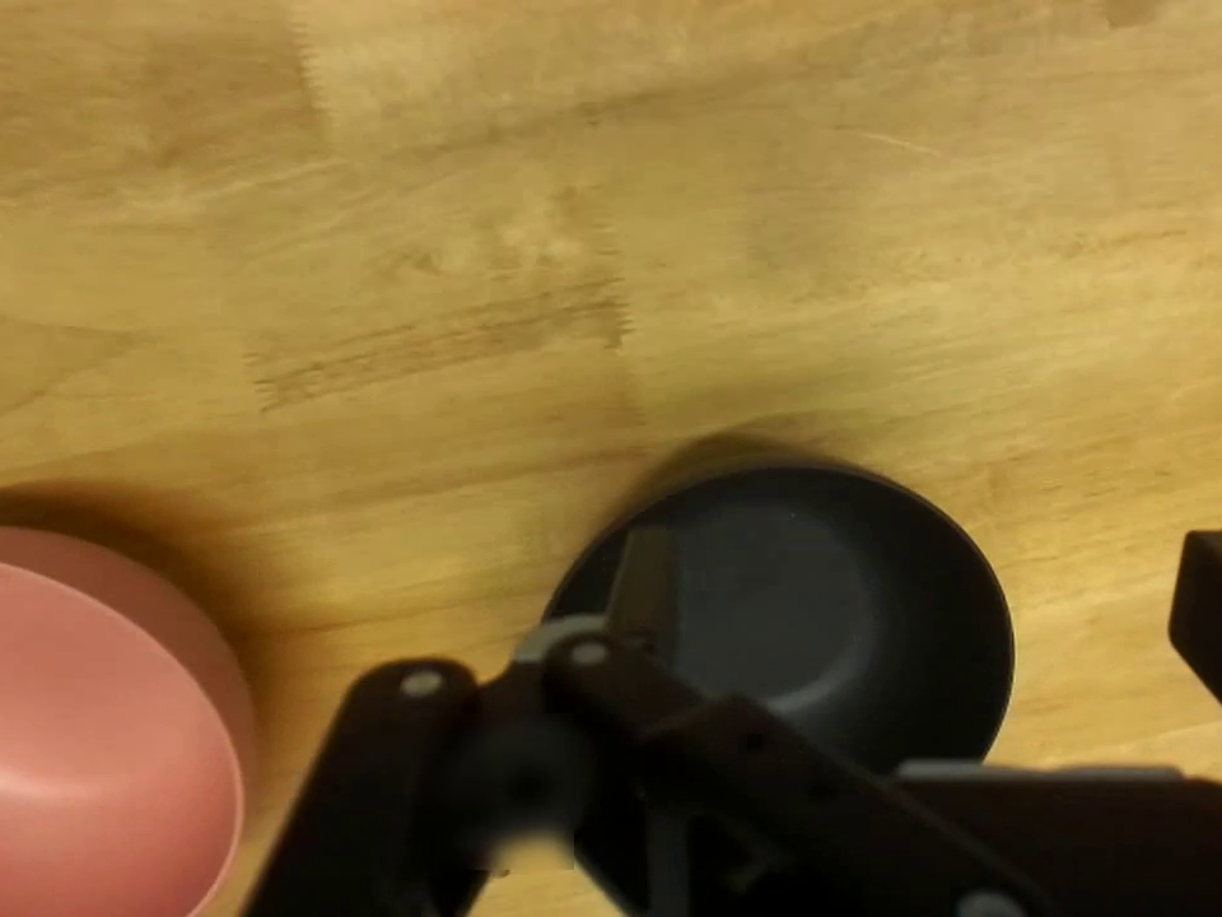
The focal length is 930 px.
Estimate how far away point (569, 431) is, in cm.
35.6
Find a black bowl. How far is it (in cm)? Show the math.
Location: (824, 585)
Endpoints: (639, 514), (1011, 686)
Span in pixels = sqrt((1011 - 639)^2 + (686 - 514)^2) = 410 px
True span: about 15.8 cm
Distance = focal length * true span / span in pixels = 930 * 15.8 / 410 = 35.8 cm
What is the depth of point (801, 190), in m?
0.337
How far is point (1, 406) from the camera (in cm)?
32.7
